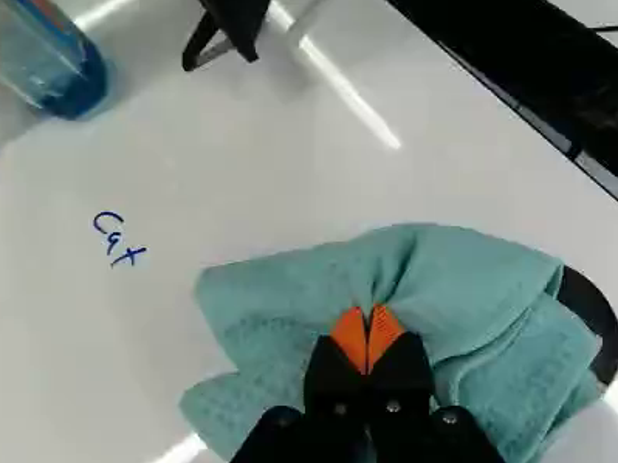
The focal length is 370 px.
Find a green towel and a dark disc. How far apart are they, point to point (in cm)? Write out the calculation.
Green towel: at (457, 285), depth ≈ 19.1 cm
Dark disc: at (600, 304), depth ≈ 21.3 cm
Difference in the image plane ≈ 9.0 cm
Depth difference = 21.3 - 19.1 = 2.2 cm
Distance = √(difference in the image plane² + depth difference²) = √(9.0² + 2.2²) = 9.3 cm
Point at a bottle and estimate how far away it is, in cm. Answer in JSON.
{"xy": [64, 72], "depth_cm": 28.6}
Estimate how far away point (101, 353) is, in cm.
24.7
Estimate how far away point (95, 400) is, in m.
0.237
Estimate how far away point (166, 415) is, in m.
0.228
